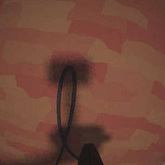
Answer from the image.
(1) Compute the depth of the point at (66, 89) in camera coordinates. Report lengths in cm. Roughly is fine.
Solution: 17 cm.
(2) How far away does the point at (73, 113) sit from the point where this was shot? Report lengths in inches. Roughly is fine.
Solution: 7 in.
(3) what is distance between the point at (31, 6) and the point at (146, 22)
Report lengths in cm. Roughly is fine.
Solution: 18 cm.
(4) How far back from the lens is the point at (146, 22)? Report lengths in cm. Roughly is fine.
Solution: 15 cm.
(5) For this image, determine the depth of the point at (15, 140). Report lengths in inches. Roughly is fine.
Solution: 8 in.
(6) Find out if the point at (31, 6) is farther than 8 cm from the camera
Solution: Yes.
